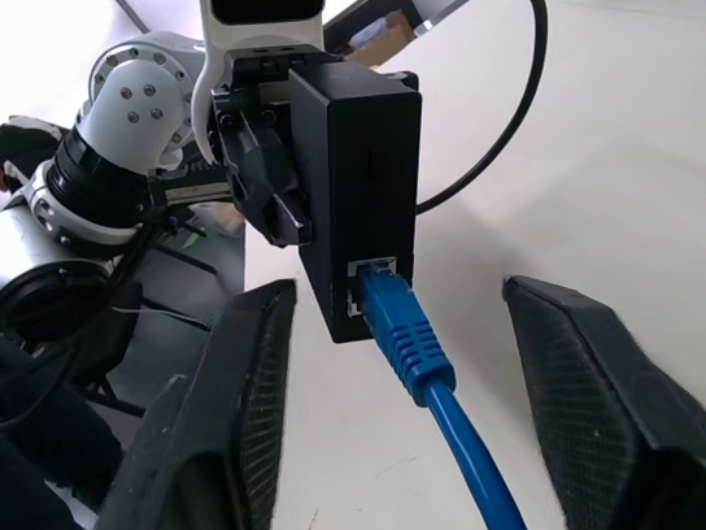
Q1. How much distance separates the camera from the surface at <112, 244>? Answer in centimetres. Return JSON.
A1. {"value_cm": 30.1}

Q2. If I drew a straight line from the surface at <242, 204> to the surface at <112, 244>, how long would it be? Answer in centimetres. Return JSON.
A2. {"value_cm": 16.5}

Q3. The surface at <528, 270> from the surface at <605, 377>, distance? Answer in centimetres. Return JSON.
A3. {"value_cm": 20.7}

